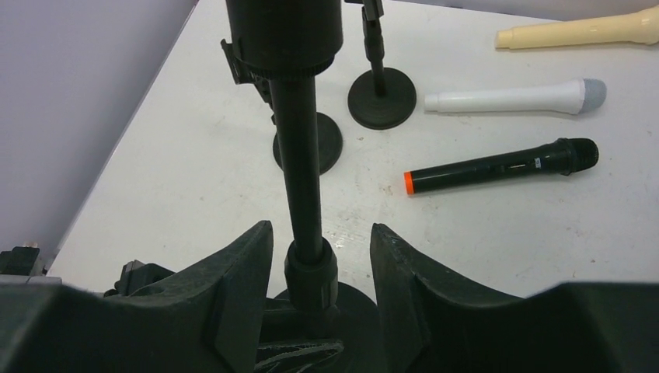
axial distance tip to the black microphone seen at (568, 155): 0.217 m
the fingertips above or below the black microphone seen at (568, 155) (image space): Below
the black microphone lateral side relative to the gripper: Right
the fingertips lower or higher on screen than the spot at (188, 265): Higher
